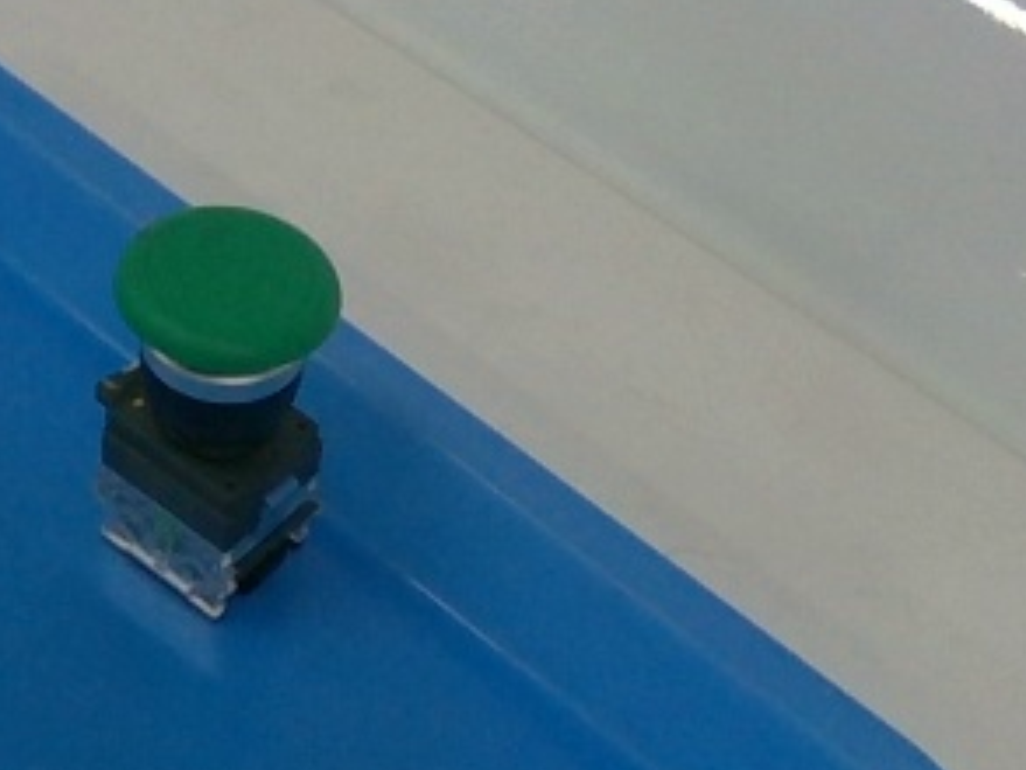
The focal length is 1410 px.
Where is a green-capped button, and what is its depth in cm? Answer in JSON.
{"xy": [229, 288], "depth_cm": 23.4}
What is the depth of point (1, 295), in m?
0.326
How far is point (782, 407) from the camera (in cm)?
37.0
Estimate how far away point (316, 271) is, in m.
0.238
